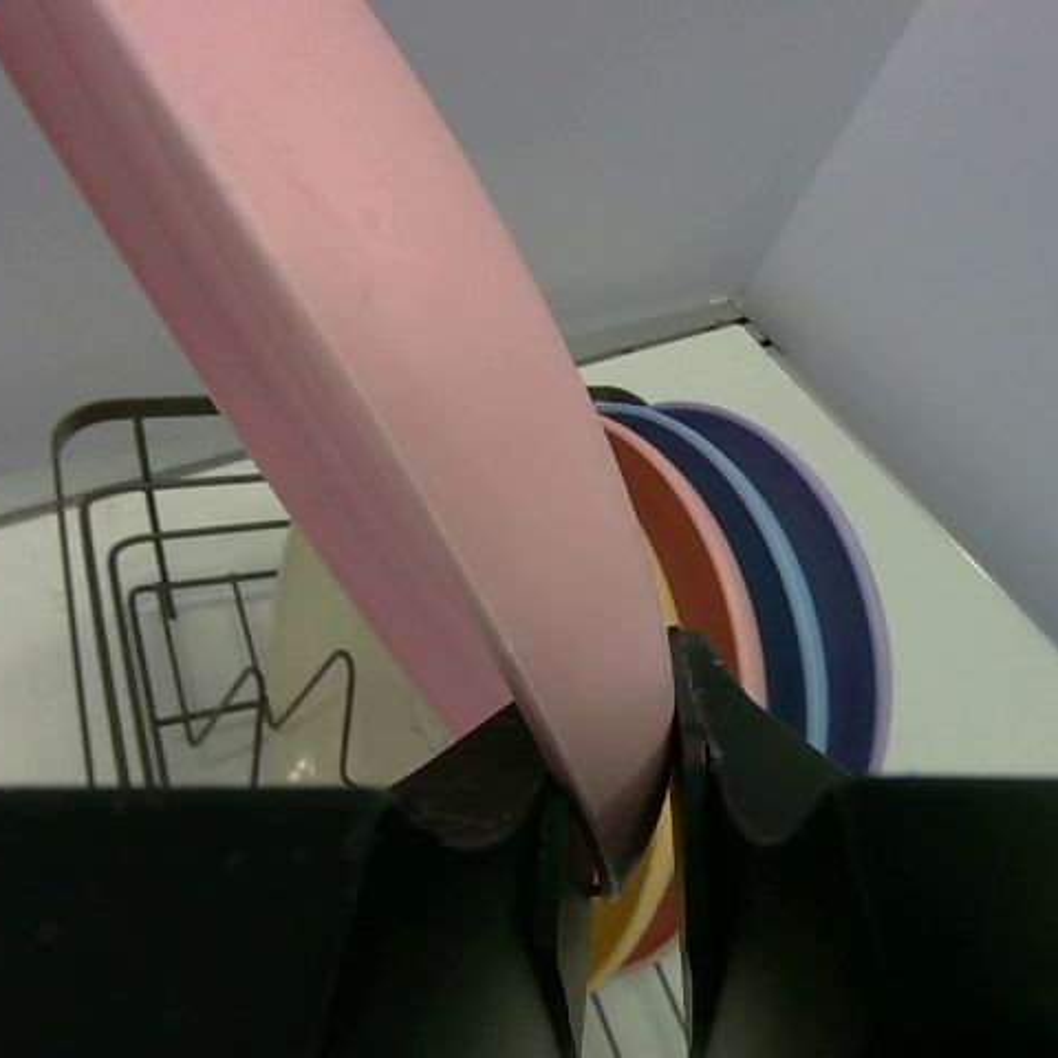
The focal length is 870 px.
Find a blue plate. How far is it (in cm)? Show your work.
Position in the image: (783, 605)
Edges: (659, 413), (827, 708)
Apparent span = sqrt((827 - 659)^2 + (708 - 413)^2) = 339 px
True span ≈ 10.8 cm
Depth = focal length * true span / apparent span = 870 * 10.8 / 339 = 27.7 cm
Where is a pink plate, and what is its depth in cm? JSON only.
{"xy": [258, 153], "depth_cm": 6.5}
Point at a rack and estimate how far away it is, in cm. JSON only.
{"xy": [170, 549], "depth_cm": 39.7}
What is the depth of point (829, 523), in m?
0.282
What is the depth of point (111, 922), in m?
0.031
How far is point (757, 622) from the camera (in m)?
0.255
